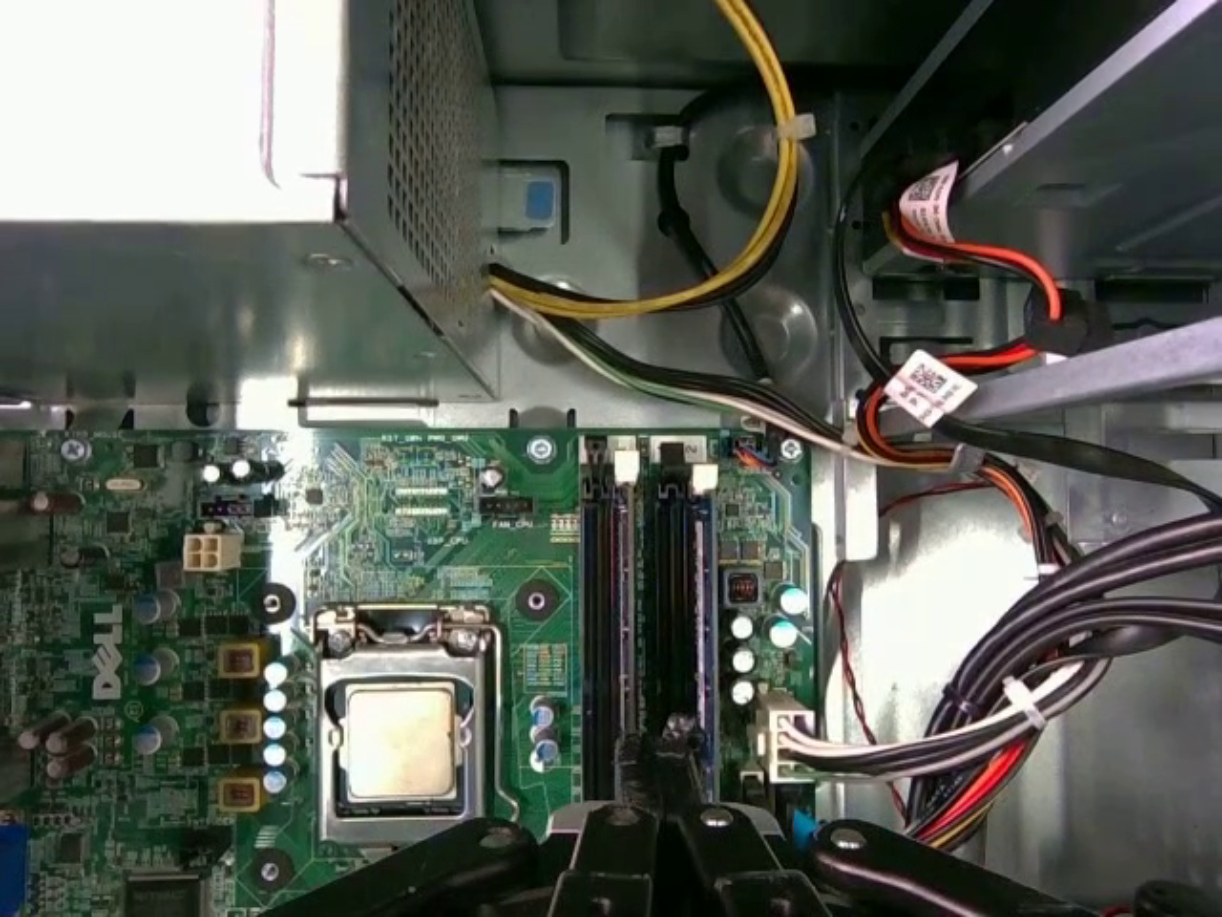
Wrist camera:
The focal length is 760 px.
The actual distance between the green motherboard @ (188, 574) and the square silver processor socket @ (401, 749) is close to 79mm.
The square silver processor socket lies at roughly 210mm from the camera.
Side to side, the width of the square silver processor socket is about 31mm.
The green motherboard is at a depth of 214mm.
